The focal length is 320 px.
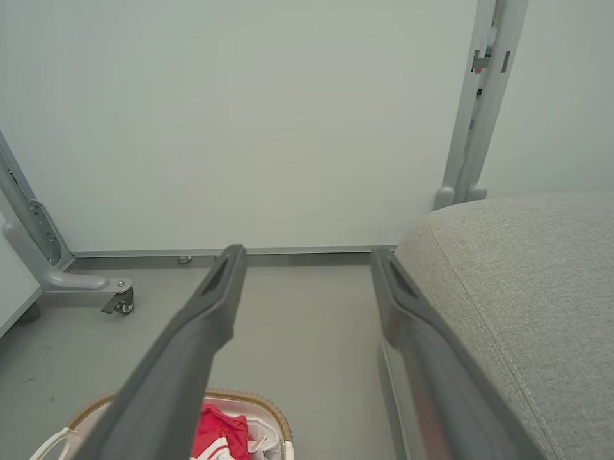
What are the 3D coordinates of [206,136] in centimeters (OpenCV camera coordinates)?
(-20.8, -19.4, 64.2)

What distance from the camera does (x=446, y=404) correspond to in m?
0.061

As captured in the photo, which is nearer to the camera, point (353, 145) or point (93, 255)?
point (353, 145)

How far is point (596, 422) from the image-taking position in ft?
0.637

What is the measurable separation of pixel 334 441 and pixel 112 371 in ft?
1.478

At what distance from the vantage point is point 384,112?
0.615 m

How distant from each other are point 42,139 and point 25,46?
18.5cm

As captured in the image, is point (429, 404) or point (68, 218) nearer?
point (429, 404)

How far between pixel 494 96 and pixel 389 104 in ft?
0.653

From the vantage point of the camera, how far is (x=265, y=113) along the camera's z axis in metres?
0.616

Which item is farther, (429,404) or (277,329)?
(277,329)

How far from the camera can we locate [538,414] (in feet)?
0.704

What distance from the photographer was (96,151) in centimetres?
65.7

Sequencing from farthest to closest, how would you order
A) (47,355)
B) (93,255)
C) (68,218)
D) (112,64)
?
(93,255) → (68,218) → (47,355) → (112,64)

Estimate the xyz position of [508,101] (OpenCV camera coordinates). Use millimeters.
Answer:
(387, -246, 602)

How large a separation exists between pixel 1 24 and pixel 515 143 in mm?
1012

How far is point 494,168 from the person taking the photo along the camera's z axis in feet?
2.217

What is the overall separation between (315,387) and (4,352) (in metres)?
0.695

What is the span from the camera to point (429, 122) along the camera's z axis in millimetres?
625

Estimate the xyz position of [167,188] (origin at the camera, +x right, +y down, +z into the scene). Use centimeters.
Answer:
(-32.0, -9.5, 70.8)

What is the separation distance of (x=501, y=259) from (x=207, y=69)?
22.21 inches

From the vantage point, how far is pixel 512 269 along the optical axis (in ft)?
1.007

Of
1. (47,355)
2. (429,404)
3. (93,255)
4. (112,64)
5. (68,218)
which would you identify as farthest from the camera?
(93,255)
